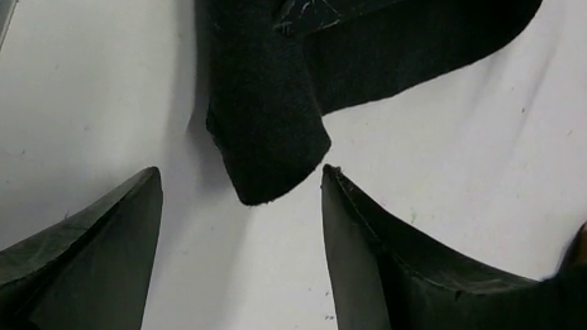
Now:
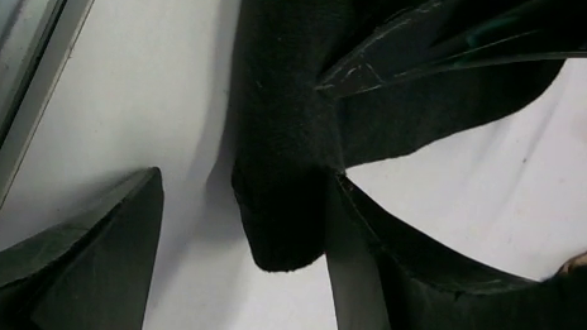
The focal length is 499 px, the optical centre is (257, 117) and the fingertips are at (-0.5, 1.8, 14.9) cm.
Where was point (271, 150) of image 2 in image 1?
[234, 86]
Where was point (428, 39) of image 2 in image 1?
out of view
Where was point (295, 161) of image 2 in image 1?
[258, 94]
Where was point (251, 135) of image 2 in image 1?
[215, 76]
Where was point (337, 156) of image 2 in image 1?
[306, 90]
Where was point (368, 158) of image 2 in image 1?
[348, 102]
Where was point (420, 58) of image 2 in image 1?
out of view
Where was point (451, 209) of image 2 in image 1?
[446, 160]
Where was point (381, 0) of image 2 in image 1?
out of view
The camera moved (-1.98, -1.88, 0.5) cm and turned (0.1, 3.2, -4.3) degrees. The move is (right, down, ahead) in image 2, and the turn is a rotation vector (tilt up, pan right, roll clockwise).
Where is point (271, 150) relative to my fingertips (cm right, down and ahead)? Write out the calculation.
In image 1: (234, 86)
Lens distortion: small
Corrected for the turn = (234, 86) rotated by (-0.1, -3.2, 4.3) degrees = (208, 84)
Parallax in y = 84 − 150 = -66 px
Pixels from centre = 84 − 117 = -33 px
Depth = (focal length × move down − pixels from centre × move ahead) ÷ parallax = (499 × (-1.88) − (-33) × 0.5) ÷ (-66) = (-938.12 − (-16.5)) ÷ (-66) = -921.62 ÷ (-66) = 14.0 cm
Right of the camera = (x − centre x) × depth ÷ focal length = (271 − 257) × 14.0 ÷ 499 = 0.4 cm
Down from the camera = (y − centre y) × depth ÷ focal length = (150 − 117) × 14.0 ÷ 499 = 0.9 cm
From the fingertips = (right, down, depth) − fingertips = (0.4, 0.9, 14.0) − (-0.5, 1.8, 14.9) = (0.9, -0.9, -0.9) cm
Would closing now pinch that exact spot? maybe
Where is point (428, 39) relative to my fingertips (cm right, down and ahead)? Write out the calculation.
In image 1: out of view, so can't triangulate
Depth by eye ≈ 14.7 cm
Right of the camera = (x − centre x) × depth ÷ focal length = (428 − 257) × 14.7 ÷ 499 = 5.0 cm
Down from the camera = (y − centre y) × depth ÷ focal length = (39 − 117) × 14.7 ÷ 499 = -2.3 cm
From the fingertips = (right, down, depth) − fingertips = (5.0, -2.3, 14.7) − (-0.5, 1.8, 14.9) = (5.5, -4.1, -0.2) cm
Would closing now pinch that exact spot? no
